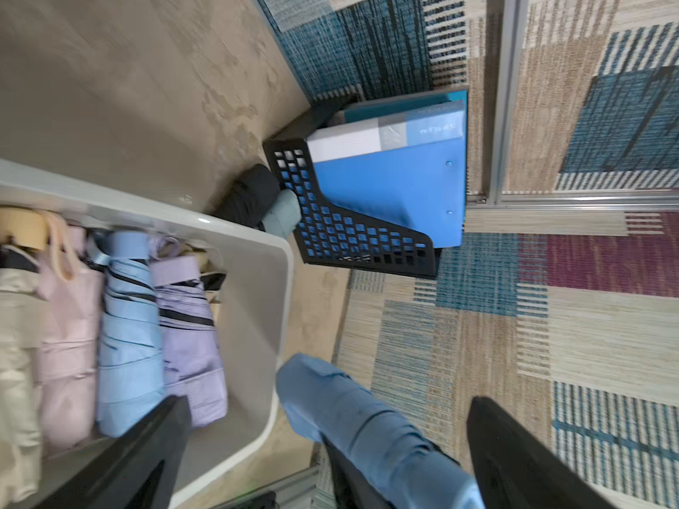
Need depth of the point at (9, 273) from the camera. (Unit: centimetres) 17.6 centimeters
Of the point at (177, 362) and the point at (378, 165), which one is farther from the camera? the point at (378, 165)
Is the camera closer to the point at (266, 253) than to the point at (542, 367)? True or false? true
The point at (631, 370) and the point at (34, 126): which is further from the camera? the point at (631, 370)
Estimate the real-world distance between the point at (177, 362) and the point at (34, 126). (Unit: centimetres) 22.8 centimeters
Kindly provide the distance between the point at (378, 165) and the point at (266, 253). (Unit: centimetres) 25.5 centimeters
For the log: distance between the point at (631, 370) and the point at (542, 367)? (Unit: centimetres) 14.8 centimeters
